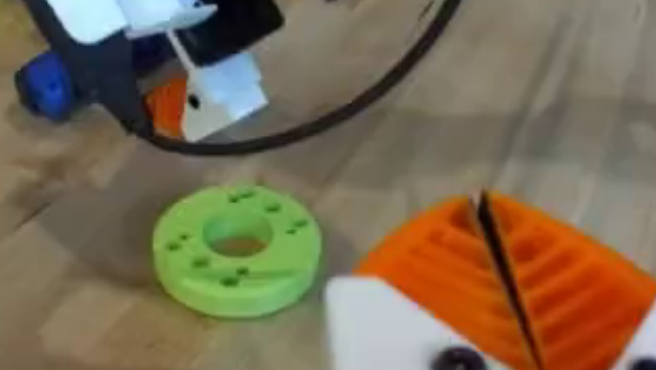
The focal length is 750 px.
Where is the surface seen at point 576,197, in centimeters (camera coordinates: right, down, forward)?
(15.4, 0.8, 47.6)

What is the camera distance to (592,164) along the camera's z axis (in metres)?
0.507

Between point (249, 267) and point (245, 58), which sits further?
point (245, 58)

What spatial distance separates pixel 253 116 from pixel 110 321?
0.660ft

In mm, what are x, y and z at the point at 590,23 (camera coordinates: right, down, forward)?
(234, -144, 684)

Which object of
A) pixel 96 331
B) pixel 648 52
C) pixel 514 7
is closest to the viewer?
pixel 96 331

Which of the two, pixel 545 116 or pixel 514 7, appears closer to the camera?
pixel 545 116

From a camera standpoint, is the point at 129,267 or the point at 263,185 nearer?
the point at 129,267

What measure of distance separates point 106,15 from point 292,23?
33.0 cm

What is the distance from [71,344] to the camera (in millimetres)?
352

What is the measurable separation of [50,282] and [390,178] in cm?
21.2

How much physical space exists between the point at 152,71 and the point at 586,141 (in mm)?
317

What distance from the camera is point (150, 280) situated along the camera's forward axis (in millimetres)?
390

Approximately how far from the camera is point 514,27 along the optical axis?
26.32 inches

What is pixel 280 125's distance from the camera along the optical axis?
20.33 inches

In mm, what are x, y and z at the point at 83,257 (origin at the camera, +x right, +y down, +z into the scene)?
(-131, 39, 398)

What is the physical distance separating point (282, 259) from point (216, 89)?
0.115 metres

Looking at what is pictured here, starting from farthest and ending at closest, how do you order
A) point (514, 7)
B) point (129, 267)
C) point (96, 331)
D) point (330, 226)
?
point (514, 7) → point (330, 226) → point (129, 267) → point (96, 331)

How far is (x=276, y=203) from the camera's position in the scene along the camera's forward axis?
41.8 cm

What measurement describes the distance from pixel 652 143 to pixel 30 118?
1.402 feet

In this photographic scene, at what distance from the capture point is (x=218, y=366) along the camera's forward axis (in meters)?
0.349

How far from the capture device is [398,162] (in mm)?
492

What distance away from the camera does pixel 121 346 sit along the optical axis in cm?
35.4
